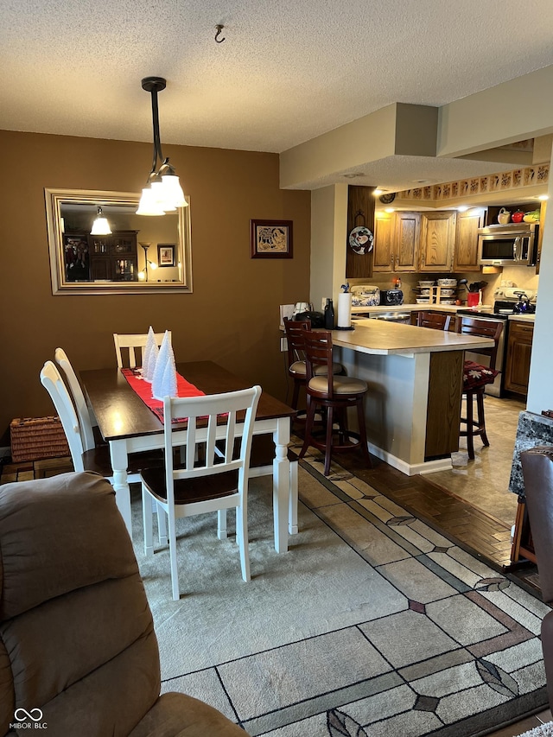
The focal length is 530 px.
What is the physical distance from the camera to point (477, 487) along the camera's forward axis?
11.7ft

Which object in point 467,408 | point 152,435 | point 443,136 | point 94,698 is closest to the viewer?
point 94,698

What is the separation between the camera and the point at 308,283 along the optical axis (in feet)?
16.4

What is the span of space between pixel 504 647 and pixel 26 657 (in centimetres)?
177

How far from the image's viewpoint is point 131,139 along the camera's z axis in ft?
13.6

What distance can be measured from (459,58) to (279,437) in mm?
2009

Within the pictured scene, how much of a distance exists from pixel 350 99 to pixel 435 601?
275 cm

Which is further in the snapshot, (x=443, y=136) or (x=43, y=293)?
(x=43, y=293)

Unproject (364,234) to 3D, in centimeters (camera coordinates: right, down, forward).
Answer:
(77, -118, 469)

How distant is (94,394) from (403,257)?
4.98 metres

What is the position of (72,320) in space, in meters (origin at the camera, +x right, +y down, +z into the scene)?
(-1.61, -0.38, 4.20)

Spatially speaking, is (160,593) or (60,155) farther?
(60,155)

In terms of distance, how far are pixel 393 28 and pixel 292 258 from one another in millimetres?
2761

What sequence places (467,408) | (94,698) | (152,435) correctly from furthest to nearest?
(467,408), (152,435), (94,698)

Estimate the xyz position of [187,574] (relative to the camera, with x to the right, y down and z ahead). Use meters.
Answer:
(-0.43, 0.99, 2.54)

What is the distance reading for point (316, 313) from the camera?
15.3ft

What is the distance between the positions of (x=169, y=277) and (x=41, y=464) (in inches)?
70.0

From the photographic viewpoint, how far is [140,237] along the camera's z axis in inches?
170

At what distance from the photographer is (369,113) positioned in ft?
11.3

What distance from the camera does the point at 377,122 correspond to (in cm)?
340

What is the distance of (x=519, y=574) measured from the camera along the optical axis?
8.33 ft

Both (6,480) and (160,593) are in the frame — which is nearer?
(160,593)

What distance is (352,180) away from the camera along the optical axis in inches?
169
